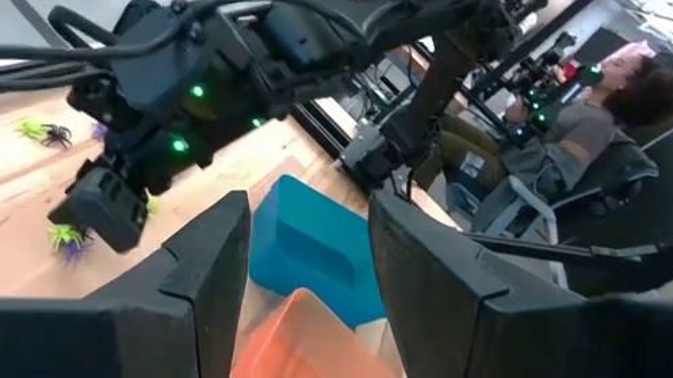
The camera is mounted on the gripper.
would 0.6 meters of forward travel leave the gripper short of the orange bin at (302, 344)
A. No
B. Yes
A.
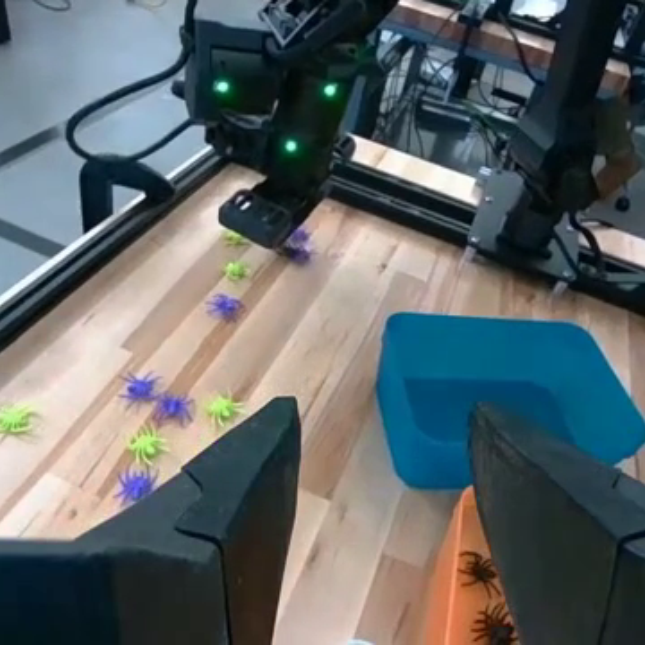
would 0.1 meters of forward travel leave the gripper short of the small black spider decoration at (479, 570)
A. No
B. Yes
B.
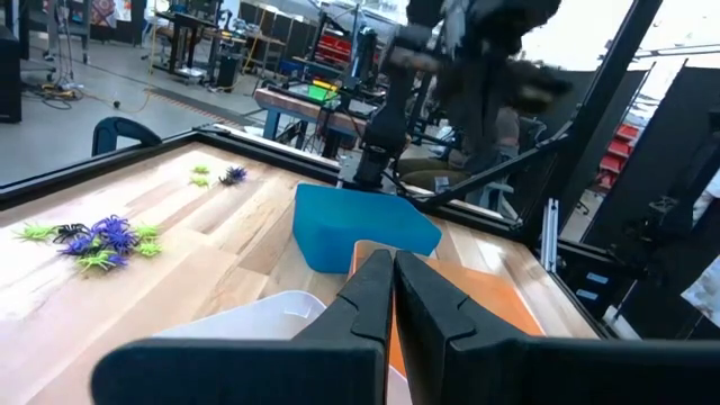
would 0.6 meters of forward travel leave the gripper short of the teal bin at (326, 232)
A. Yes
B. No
B.
